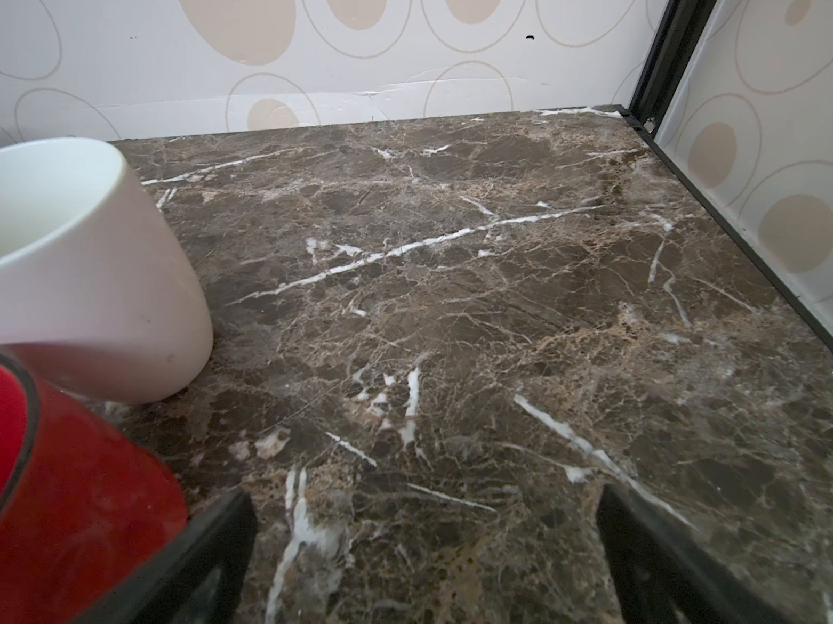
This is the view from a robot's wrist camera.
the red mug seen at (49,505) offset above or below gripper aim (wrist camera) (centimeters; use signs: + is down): -0.2
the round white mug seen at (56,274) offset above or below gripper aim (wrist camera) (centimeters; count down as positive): -4.3
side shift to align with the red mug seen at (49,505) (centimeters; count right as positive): -9.9
